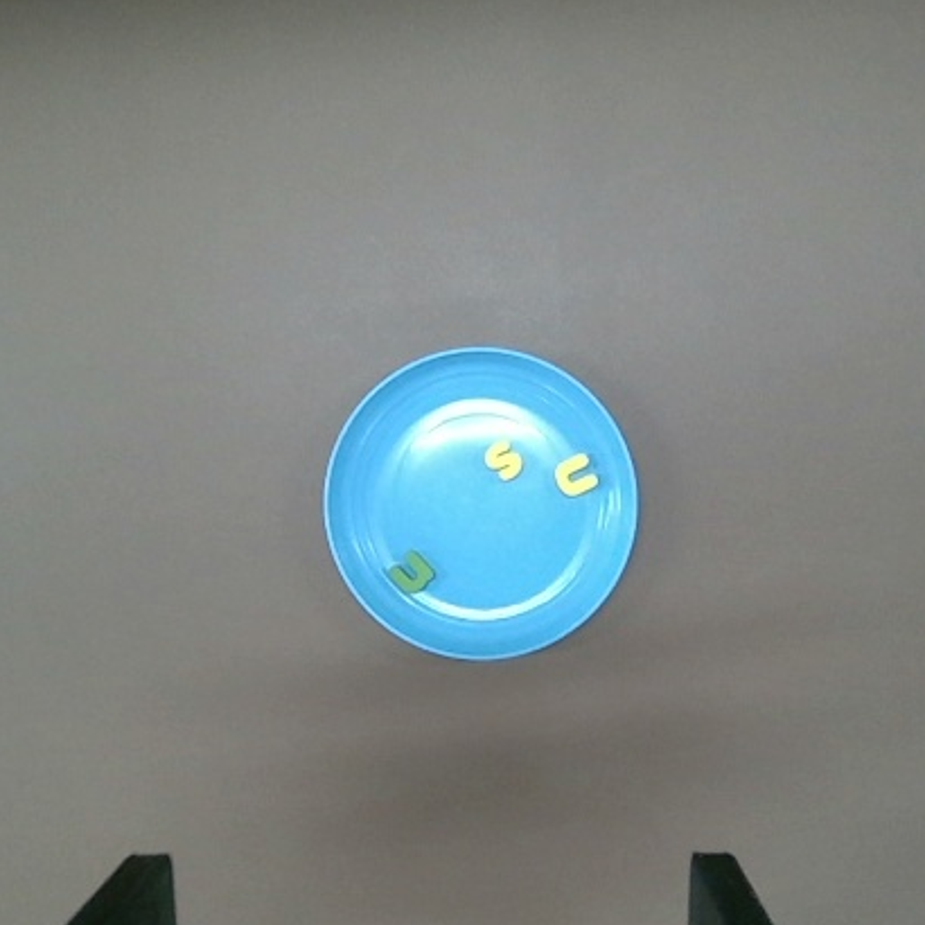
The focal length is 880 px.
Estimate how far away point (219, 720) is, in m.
0.601
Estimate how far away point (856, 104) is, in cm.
54.5
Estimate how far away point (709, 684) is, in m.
0.586
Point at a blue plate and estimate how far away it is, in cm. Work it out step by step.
Pixel: (479, 497)
Edges: (326, 503), (637, 503)
Span in pixels = 637 - 326 = 311 px
Real span: about 19.8 cm
Distance from the camera = focal length * real span / span in pixels = 880 * 19.8 / 311 = 56.0 cm
